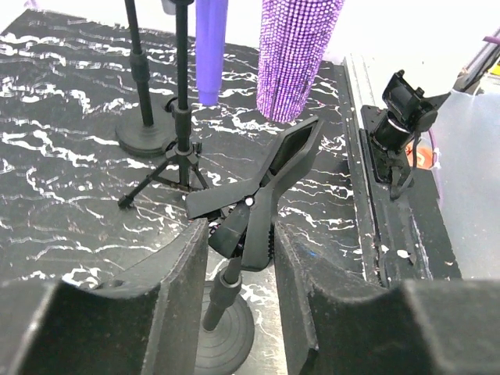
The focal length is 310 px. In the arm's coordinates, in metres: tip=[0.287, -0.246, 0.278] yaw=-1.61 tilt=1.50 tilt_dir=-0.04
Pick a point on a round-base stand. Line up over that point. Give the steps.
Round-base stand: pixel (141, 141)
Where the gripper would land: (240, 227)
Error right in the image ≈ -0.133 m
Error up in the image ≈ 0.274 m
Image right, in the arm's axes = (cos(yaw), sin(yaw)) = (cos(-1.61), sin(-1.61)) = (-0.039, -0.999)
Image up, in the arm's axes = (-sin(yaw), cos(yaw)) = (0.999, -0.039)
Move = error right · image right + error up · image up = -0.133 · (-0.039, -0.999) + 0.274 · (0.999, -0.039) = (0.279, 0.122) m
New position = tip + move = (0.287, -0.246) + (0.279, 0.122) = (0.566, -0.124) m
Distance to move = √(0.279² + 0.122²) = 0.305 m
Lined up already (within 0.02 m)? 0.305 ≥ 0.02, so no
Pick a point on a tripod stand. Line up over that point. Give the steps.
Tripod stand: pixel (181, 151)
Where the gripper would land: (240, 227)
Error right in the image ≈ -0.056 m
Error up in the image ≈ 0.187 m
Image right, in the arm's axes = (cos(yaw), sin(yaw)) = (cos(-1.61), sin(-1.61)) = (-0.039, -0.999)
Image up, in the arm's axes = (-sin(yaw), cos(yaw)) = (0.999, -0.039)
Move = error right · image right + error up · image up = -0.056 · (-0.039, -0.999) + 0.187 · (0.999, -0.039) = (0.189, 0.049) m
New position = tip + move = (0.287, -0.246) + (0.189, 0.049) = (0.476, -0.197) m
Distance to move = √(0.189² + 0.049²) = 0.195 m
Lined up already (within 0.02 m)? 0.195 ≥ 0.02, so no
